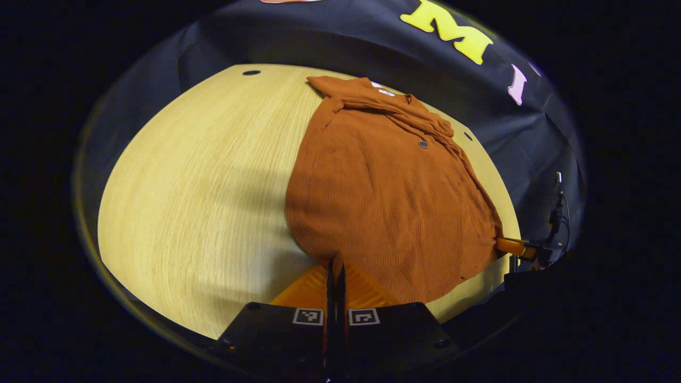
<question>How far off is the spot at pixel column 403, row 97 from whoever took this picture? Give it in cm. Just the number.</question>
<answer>43.1</answer>
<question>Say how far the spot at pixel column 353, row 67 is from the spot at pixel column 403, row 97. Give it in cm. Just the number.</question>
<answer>20.3</answer>
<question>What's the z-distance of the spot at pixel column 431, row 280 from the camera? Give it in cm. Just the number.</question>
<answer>15.7</answer>
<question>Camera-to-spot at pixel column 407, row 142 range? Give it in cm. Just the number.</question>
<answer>28.6</answer>
